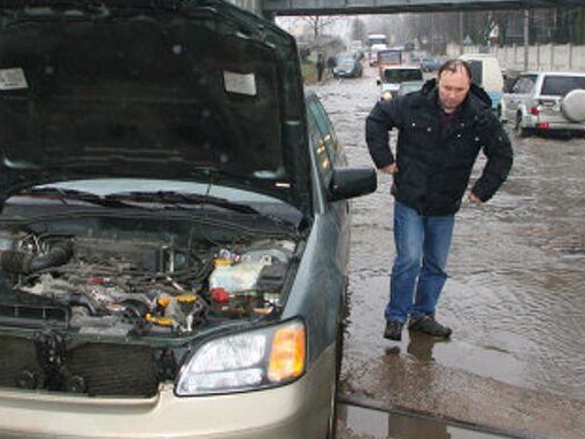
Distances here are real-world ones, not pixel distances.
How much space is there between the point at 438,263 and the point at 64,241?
2.37m

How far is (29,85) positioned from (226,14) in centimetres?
113

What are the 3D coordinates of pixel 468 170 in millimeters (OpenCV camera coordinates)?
(1081, -300, 4818)

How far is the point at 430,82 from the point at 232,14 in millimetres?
1999

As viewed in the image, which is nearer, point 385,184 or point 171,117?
point 171,117

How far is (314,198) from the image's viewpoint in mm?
3818

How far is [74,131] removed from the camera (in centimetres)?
396

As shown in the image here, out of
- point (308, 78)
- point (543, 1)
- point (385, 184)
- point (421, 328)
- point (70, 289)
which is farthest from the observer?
point (308, 78)

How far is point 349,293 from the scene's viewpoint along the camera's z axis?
6.15 meters

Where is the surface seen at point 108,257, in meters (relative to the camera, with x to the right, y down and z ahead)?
(-0.86, 0.18, 3.69)

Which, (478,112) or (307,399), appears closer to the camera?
(307,399)

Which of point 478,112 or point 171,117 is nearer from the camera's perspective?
point 171,117

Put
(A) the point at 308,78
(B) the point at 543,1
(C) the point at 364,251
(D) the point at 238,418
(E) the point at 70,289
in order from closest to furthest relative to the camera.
(D) the point at 238,418 < (E) the point at 70,289 < (C) the point at 364,251 < (B) the point at 543,1 < (A) the point at 308,78

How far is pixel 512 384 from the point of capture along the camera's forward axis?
447 cm

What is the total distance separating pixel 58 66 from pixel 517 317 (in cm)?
363

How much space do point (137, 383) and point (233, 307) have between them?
543 millimetres

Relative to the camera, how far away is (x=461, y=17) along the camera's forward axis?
7729 cm

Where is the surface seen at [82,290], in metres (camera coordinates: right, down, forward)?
(-0.88, 0.30, 3.30)

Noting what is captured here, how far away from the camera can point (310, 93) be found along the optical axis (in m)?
5.43

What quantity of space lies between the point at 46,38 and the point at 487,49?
223 feet

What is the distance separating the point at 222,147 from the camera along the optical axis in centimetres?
382

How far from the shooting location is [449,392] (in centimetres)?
430

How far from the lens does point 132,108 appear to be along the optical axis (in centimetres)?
382
